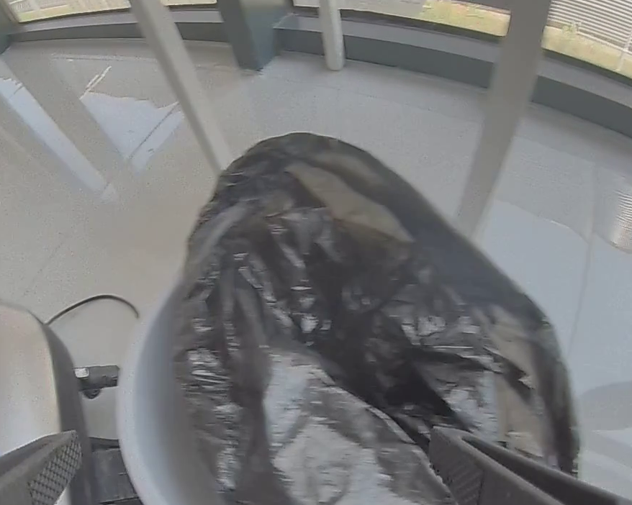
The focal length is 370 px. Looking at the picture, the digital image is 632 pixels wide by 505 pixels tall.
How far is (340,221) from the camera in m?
0.234

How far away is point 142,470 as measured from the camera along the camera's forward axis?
0.171m

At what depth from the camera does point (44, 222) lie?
0.615 meters

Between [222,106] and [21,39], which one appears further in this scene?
[21,39]

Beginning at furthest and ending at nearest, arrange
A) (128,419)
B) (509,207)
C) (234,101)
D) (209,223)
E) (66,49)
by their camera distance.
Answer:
1. (66,49)
2. (234,101)
3. (509,207)
4. (209,223)
5. (128,419)

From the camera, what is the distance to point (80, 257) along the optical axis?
562 millimetres

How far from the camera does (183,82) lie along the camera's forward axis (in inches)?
14.33

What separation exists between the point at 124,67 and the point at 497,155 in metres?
0.973

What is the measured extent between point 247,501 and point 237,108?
0.692 metres

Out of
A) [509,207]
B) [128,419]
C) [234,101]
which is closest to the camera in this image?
[128,419]

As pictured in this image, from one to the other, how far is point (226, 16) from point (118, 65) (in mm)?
425

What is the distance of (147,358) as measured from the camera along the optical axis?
0.212 metres

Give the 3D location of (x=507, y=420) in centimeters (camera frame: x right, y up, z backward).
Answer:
(10.4, -8.7, -18.0)

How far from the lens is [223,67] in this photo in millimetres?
780

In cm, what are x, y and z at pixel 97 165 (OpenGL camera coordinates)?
(-44.7, 18.4, -67.1)

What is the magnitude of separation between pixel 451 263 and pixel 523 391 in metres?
0.081

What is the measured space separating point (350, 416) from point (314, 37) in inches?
30.03

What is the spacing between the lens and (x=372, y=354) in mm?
215

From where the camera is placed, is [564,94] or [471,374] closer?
[471,374]

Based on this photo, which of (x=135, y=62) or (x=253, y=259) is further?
(x=135, y=62)

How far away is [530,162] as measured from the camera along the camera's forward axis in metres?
0.564

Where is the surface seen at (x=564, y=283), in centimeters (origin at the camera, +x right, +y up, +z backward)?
(33.7, -4.0, -46.3)

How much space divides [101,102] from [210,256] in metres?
0.820
